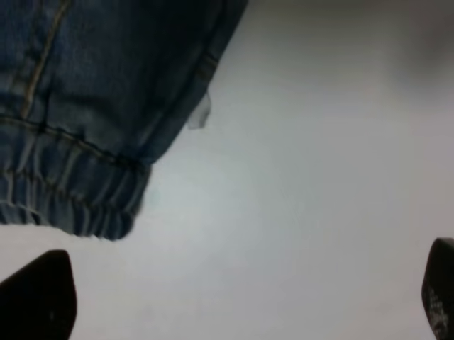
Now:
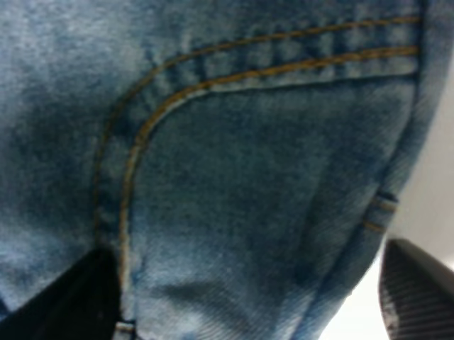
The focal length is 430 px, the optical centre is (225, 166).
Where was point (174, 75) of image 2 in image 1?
out of view
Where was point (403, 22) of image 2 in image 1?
out of view
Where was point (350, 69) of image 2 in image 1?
out of view
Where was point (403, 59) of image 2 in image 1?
out of view
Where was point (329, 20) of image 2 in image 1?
out of view
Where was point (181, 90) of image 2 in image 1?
out of view
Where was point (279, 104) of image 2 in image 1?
out of view
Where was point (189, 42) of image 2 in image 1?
out of view
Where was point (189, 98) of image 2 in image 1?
out of view
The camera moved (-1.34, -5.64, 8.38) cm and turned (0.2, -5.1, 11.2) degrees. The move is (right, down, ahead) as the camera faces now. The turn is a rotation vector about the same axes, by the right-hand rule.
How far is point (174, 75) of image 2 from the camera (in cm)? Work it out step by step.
Same point in image 1: out of view, so can't triangulate
Depth by eye ~ 9.9 cm
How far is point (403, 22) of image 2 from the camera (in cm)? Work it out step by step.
Same point in image 1: out of view, so can't triangulate
Depth by eye ~ 9.4 cm
